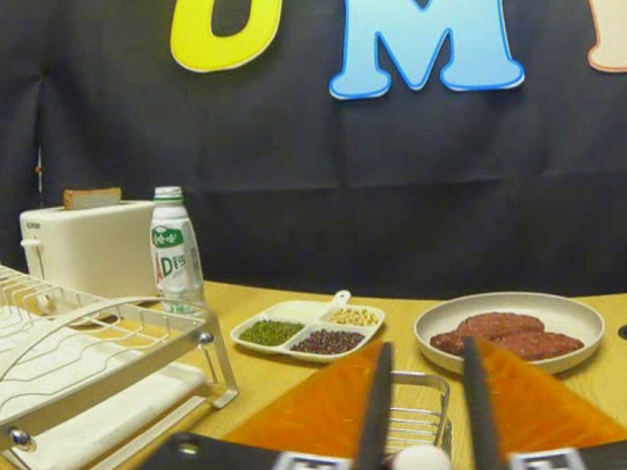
I'm trying to figure out if pixel column 341, row 64 or the white toaster located at column 84, row 246 is closer to the camera. Which? Reply in plain English.
The nearer to the camera, of pixel column 341, row 64 and the white toaster located at column 84, row 246, is the white toaster located at column 84, row 246.
I'm trying to figure out if the round pale plate located at column 561, row 307 or pixel column 169, row 227 is closer to the camera. Which? Reply in plain English.
The nearer to the camera, of the round pale plate located at column 561, row 307 and pixel column 169, row 227, is the round pale plate located at column 561, row 307.
I'm trying to figure out if the white divided dish located at column 305, row 329 or pixel column 389, row 227 is closer to the camera. Which? Reply in plain English.
The nearer to the camera, of the white divided dish located at column 305, row 329 and pixel column 389, row 227, is the white divided dish located at column 305, row 329.
I'm trying to figure out if pixel column 514, row 344 or pixel column 342, row 468 is closer to the camera. Which? Reply in plain English.
The nearer to the camera, of pixel column 514, row 344 and pixel column 342, row 468, is pixel column 342, row 468.
I'm trying to figure out if the bottle located at column 176, row 248 or pixel column 74, row 98 is closer to the camera. Which? Reply in plain English.
The nearer to the camera, of the bottle located at column 176, row 248 and pixel column 74, row 98, is the bottle located at column 176, row 248.
Pixel column 158, row 99 is less than 0.52 m from camera, true? Reply YES or NO.
NO
